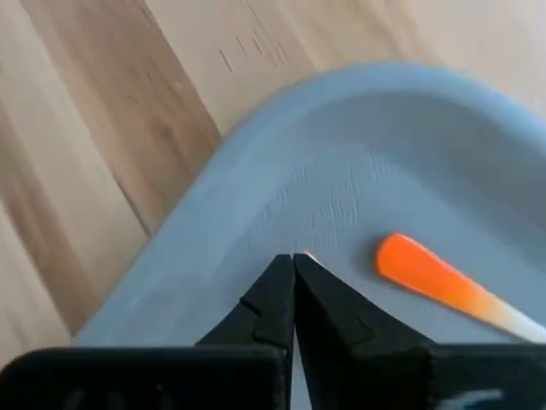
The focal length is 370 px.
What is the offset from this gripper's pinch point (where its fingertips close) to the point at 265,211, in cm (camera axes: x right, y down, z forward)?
(-0.9, -1.6, 2.5)

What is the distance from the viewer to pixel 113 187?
137mm

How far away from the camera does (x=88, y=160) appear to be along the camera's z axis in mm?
138

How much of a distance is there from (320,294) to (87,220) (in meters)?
0.10

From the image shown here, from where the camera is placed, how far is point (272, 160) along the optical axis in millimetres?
131

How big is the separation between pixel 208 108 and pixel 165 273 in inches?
2.48

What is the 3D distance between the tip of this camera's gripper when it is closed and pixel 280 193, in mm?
34

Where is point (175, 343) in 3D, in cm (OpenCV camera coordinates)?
(-3.5, 5.0, 13.2)

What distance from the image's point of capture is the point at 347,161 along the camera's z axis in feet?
0.44

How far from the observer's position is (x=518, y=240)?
0.13 m

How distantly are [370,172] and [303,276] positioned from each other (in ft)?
0.20

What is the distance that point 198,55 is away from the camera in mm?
140

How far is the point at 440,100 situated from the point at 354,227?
50 mm

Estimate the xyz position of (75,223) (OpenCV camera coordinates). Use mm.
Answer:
(-74, 7, 136)

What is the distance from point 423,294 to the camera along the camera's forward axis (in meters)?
0.13

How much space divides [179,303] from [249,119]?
70 millimetres

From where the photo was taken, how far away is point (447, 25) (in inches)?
5.56

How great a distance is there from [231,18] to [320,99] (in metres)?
0.05

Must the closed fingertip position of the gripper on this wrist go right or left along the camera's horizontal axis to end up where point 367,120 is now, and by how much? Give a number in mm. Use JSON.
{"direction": "right", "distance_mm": 25}

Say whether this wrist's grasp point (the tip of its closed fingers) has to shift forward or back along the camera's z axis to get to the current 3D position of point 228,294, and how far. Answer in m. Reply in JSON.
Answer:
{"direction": "forward", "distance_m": 0.023}

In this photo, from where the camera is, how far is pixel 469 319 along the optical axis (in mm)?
133

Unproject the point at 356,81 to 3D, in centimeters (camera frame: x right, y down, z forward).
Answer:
(2.6, -3.9, 11.8)
